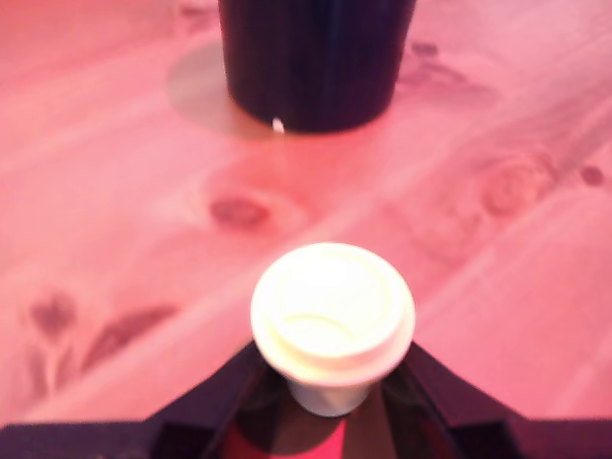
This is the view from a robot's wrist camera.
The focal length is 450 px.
Q1. distance camera pixel <402, 366>
Answer in millimetres. Leave out the unit.
A1. 100

Q2. Given pixel <202, 90> and the beige coffee capsule seen at <333, 315>, return the one closer to the camera.
A2. beige coffee capsule seen at <333, 315>

Q3. Taking depth into account, what's the distance between the beige coffee capsule seen at <333, 315> and pixel <202, 90> (millimetres)? Leave out the unit.
A3. 152

Q4. Which lies at the greater depth: pixel <203, 424> or pixel <364, 419>?
A4. pixel <364, 419>

